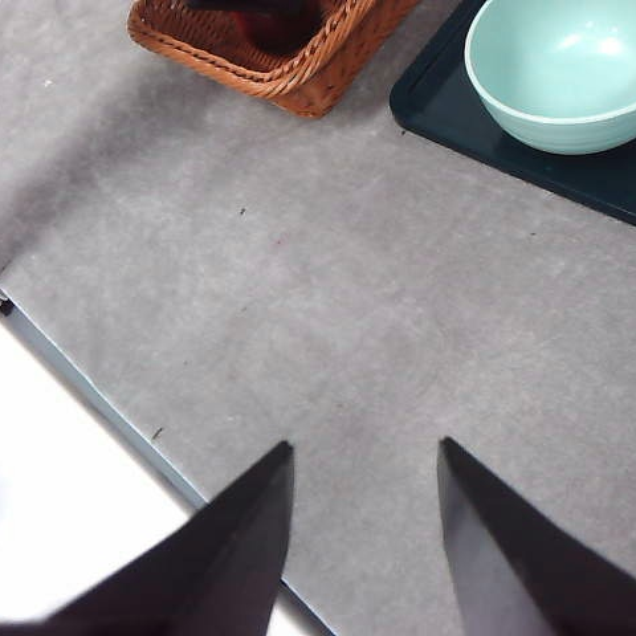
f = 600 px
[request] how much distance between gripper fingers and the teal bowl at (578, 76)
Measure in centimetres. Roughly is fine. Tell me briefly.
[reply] Around 32 cm, I'd say.
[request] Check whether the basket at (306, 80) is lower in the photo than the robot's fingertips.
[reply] No.
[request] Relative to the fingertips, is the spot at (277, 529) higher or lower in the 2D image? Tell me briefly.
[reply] The spot at (277, 529) is lower in the 2D image.
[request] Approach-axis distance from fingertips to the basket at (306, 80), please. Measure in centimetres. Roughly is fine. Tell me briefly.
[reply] Close to 29 cm.
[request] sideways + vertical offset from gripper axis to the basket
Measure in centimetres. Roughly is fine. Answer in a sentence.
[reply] Shift 3 cm to the left and 7 cm up.
